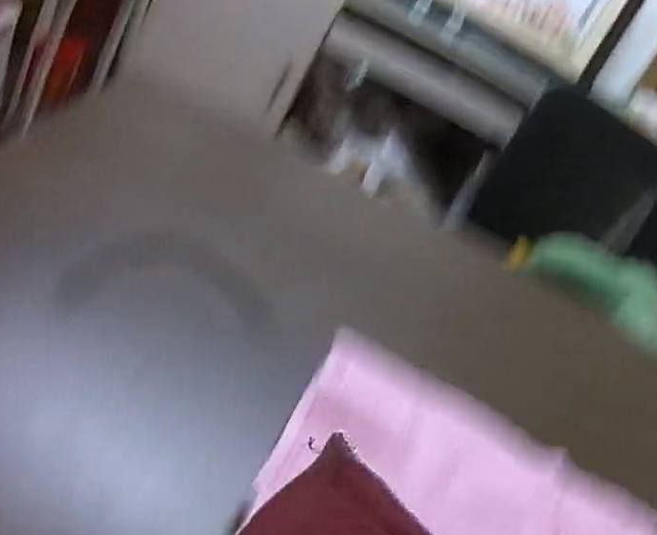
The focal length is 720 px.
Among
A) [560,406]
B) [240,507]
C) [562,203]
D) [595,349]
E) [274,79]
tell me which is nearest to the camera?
[240,507]

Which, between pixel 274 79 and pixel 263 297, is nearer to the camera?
pixel 263 297

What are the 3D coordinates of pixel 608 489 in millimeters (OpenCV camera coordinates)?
(184, 144, 427)

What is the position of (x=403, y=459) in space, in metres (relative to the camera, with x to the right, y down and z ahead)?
(0.037, 0.097, 0.351)

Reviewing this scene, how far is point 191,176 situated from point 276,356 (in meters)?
0.19

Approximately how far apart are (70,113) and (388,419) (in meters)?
0.35

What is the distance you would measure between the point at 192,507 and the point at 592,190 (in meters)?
1.32

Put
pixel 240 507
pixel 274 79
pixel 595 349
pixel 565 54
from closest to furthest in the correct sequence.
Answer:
pixel 240 507, pixel 595 349, pixel 274 79, pixel 565 54

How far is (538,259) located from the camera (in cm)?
138.0

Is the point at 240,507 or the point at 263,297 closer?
the point at 240,507

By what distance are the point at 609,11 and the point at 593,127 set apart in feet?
2.66

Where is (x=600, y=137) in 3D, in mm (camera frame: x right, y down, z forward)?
(549, -286, 1395)

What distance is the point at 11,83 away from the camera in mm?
1641

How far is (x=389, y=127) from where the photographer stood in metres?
1.75

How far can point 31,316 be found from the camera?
0.33m

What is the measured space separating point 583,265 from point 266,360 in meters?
1.10

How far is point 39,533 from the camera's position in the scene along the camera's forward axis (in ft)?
0.78

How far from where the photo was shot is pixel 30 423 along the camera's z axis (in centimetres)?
27.7

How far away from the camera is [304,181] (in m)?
0.61

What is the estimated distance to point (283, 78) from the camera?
5.287ft

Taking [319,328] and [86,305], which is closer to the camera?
[86,305]

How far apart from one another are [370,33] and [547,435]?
1303 mm

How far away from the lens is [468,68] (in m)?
1.60
